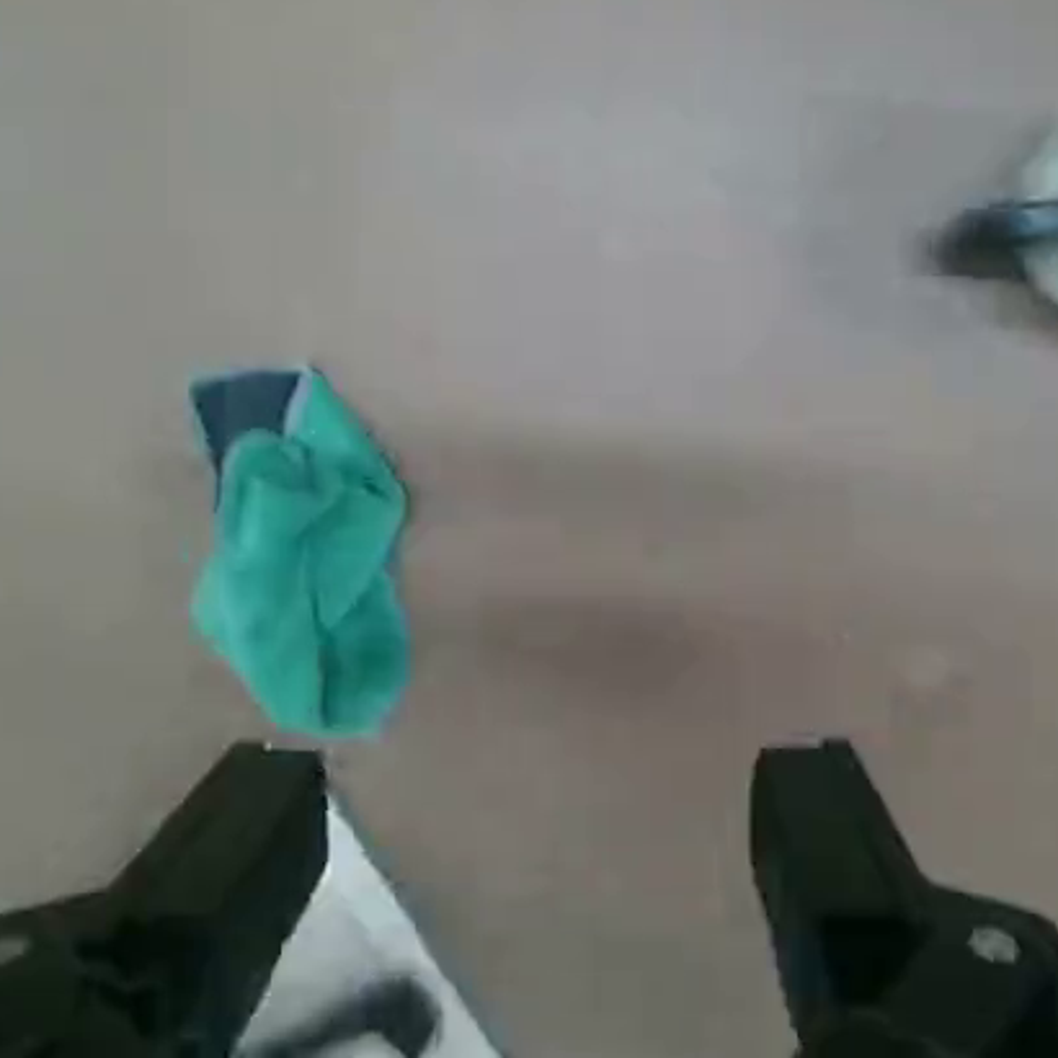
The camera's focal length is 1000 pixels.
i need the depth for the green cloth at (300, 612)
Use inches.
About 16.3 in.

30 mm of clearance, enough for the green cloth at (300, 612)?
nope

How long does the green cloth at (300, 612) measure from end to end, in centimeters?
14.6 cm, roughly.

